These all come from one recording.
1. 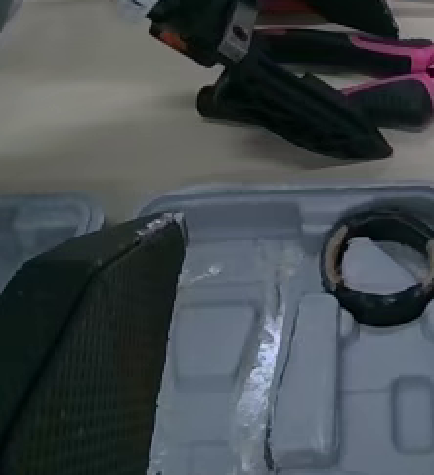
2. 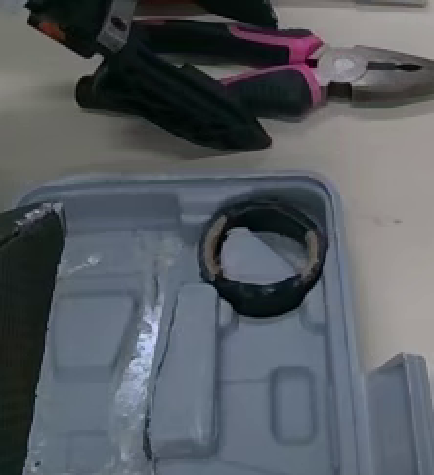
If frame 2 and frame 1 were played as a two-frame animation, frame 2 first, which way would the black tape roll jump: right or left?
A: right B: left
A
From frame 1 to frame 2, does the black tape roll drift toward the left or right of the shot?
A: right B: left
B
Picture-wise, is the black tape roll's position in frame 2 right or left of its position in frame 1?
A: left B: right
A
